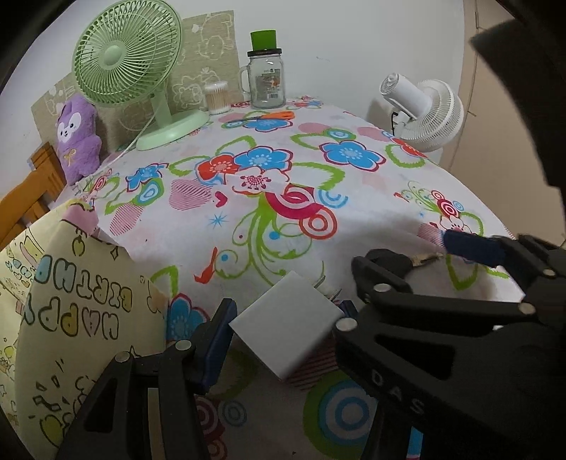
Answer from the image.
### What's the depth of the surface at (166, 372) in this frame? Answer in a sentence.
In this image, the depth of the surface at (166, 372) is roughly 2.2 inches.

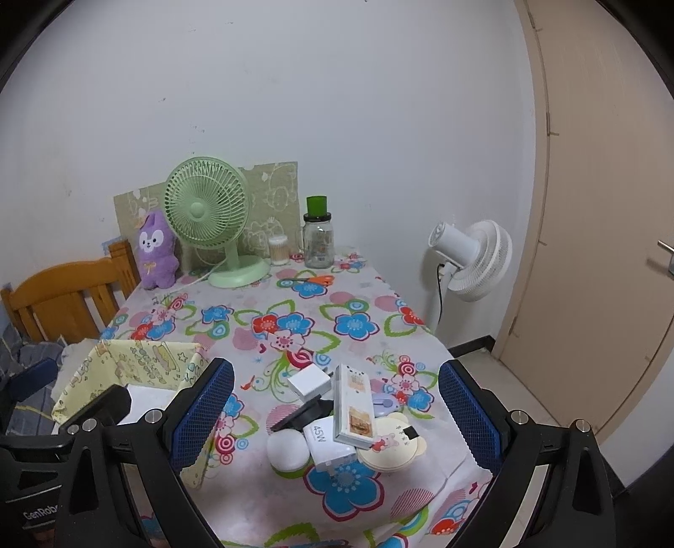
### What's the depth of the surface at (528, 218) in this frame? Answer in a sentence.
In this image, the depth of the surface at (528, 218) is roughly 37.5 inches.

